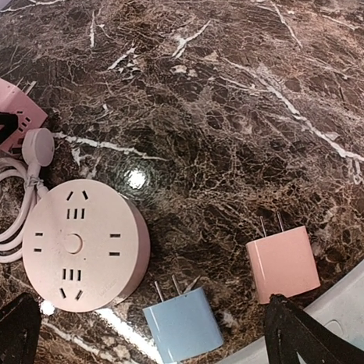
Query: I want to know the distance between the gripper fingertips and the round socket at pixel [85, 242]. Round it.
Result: 10 cm
